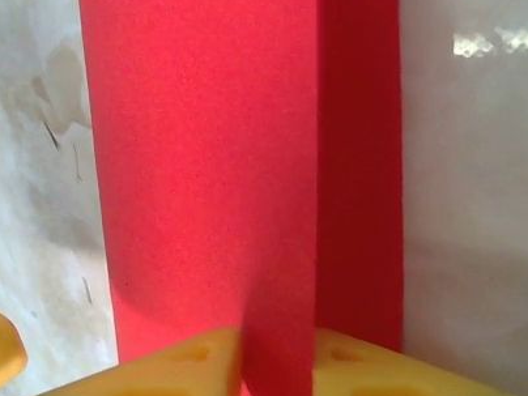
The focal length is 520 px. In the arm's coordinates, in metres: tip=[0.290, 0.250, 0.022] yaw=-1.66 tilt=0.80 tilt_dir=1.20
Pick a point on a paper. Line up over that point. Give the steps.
Paper: pixel (204, 99)
Spot straight below the gripper: (273, 351)
Error right in the picture ≈ -0.018 m
Error up in the picture ≈ 0.044 m
Picture right, in the arm's axes = (cos(yaw), sin(yaw)) = (cos(-1.66), sin(-1.66)) = (-0.089, -0.996)
Picture up, in the arm's axes = (-sin(yaw), cos(yaw)) = (0.996, -0.089)
Move = error right × picture right + error up × picture up = -0.018 × (-0.089, -0.996) + 0.044 × (0.996, -0.089) = (0.045, 0.014) m
Target = tip + move = (0.290, 0.250) + (0.045, 0.014) = (0.335, 0.264) m
Distance to move = √(0.045² + 0.014²) = 0.047 m
Lined up before moving (within 0.02 m)? 0.047 ≥ 0.02, so no
